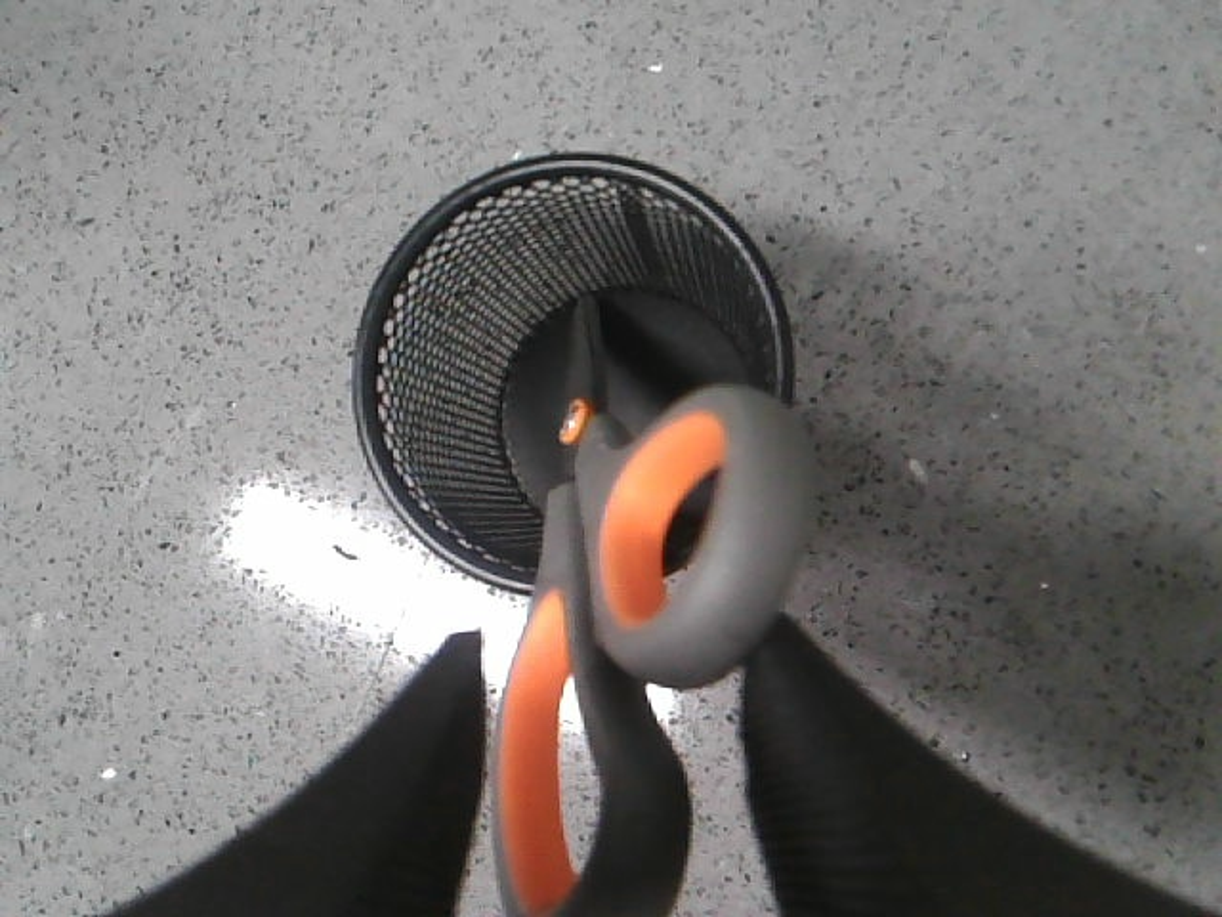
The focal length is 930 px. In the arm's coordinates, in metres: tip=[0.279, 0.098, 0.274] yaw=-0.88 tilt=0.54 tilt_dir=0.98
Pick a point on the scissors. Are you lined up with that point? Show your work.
Scissors: at (617, 629)
Where the gripper would land: (623, 692)
Gap right in the image ≈ 0.003 m
Gap up in the image ≈ 0.008 m
Image right, in the arm's axes = (cos(yaw), sin(yaw)) = (cos(-0.88), sin(-0.88)) = (0.637, -0.771)
Image up, in the arm's axes = (-sin(yaw), cos(yaw)) = (0.771, 0.637)
Move = gap right * image right + gap up * image up = 0.003 * (0.637, -0.771) + 0.008 * (0.771, 0.637) = (0.008, 0.003) m
Goal = tip + move = (0.279, 0.098) + (0.008, 0.003) = (0.287, 0.101) m
Distance to move = sqrt(0.008^2 + 0.003^2) = 0.009 m
Lined up (within 0.02 m)? 0.009 < 0.02, so yes
